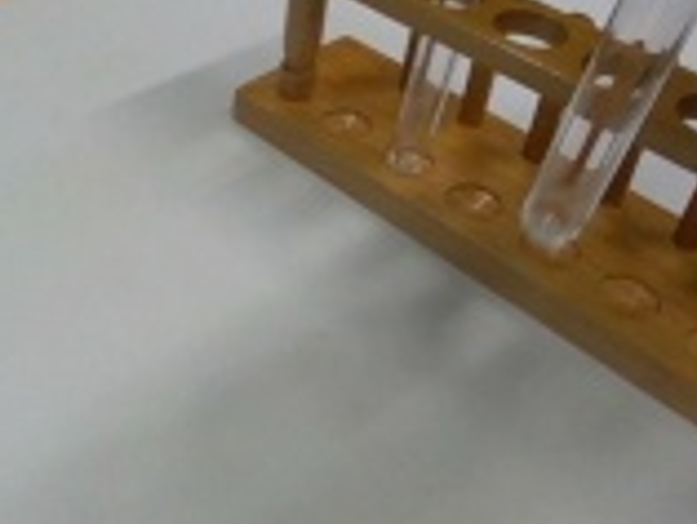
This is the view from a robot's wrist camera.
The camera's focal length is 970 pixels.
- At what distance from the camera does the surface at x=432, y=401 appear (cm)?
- 29.6 centimetres
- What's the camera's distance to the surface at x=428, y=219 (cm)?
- 33.8 centimetres
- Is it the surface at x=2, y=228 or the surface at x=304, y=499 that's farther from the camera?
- the surface at x=2, y=228
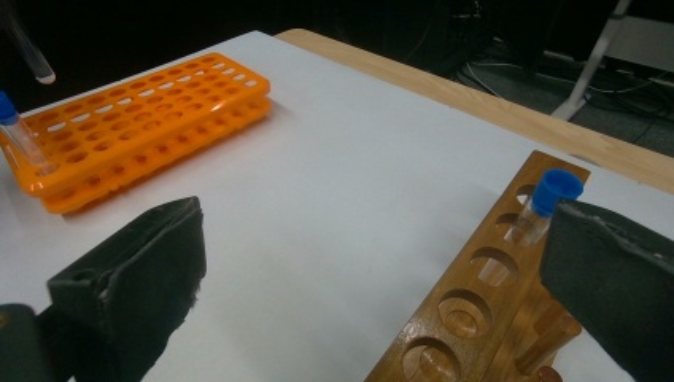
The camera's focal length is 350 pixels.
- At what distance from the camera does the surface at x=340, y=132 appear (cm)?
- 39.3 centimetres
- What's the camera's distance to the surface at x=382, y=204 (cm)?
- 31.3 centimetres
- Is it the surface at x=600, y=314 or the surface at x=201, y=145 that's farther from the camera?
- the surface at x=201, y=145
